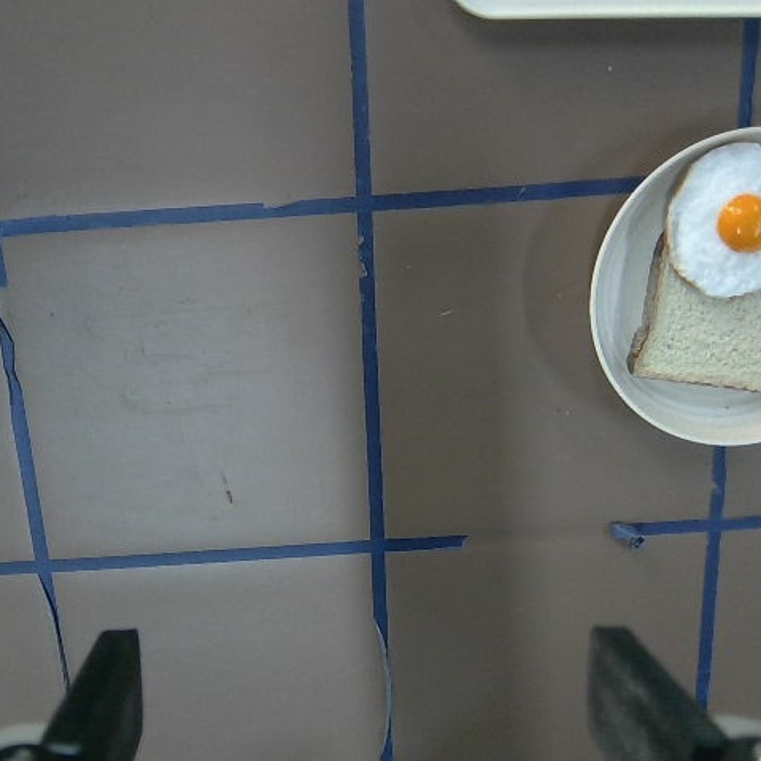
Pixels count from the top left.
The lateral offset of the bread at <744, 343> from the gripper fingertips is 0.269 m to the right.
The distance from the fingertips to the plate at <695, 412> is 0.412 m.
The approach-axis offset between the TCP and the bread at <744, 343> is 0.320 m.
